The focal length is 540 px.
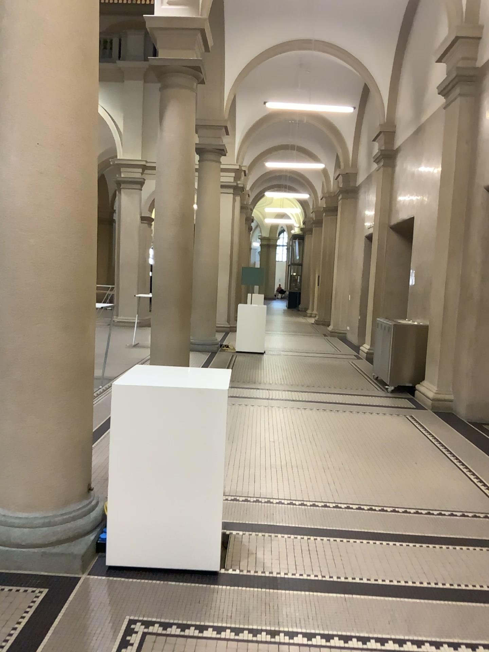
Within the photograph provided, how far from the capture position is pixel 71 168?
283 cm

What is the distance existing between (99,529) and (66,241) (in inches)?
63.2

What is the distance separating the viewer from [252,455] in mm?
4727

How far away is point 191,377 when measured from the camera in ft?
9.50

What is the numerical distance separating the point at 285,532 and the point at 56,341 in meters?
1.81

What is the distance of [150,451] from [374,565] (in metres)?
1.41

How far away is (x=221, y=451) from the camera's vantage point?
282 cm

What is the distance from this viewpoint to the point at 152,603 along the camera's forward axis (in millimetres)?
2602

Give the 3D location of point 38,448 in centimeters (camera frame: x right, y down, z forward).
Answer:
(-109, 69, 288)

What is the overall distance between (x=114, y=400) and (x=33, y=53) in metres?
1.79

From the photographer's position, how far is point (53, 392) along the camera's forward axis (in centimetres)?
287

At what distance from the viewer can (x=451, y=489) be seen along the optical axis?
4.19 meters

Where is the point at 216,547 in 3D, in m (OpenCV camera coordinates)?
(-0.14, 1.22, 2.89)

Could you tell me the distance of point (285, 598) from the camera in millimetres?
2674

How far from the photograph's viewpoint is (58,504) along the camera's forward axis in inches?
118

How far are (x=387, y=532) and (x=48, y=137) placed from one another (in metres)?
3.04

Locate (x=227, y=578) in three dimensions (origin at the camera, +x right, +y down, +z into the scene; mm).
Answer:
(-88, 1348, 2826)

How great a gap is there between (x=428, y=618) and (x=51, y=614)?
1744 mm
